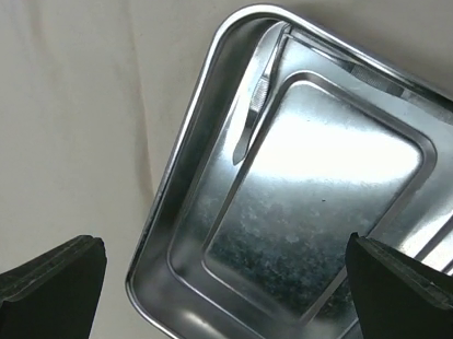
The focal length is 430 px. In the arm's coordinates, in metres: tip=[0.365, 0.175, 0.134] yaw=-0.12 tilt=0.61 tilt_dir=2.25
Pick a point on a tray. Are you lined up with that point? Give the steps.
Tray: at (311, 143)
Where the gripper would land, going straight down: (317, 132)
Gap right in the image ≈ -0.003 m
Gap up in the image ≈ -0.008 m
Image right, in the arm's axes = (cos(yaw), sin(yaw)) = (cos(-0.12), sin(-0.12)) = (0.993, -0.120)
Image up, in the arm's axes = (-sin(yaw), cos(yaw)) = (0.120, 0.993)
Move = gap right × image right + gap up × image up = -0.003 × (0.993, -0.120) + (-0.008) × (0.120, 0.993) = (-0.004, -0.008) m
Target = tip + move = (0.365, 0.175) + (-0.004, -0.008) = (0.361, 0.167) m
Distance to move = √((-0.004)² + (-0.008)²) = 0.009 m
Lined up (within 0.02 m)? 0.009 < 0.02, so yes
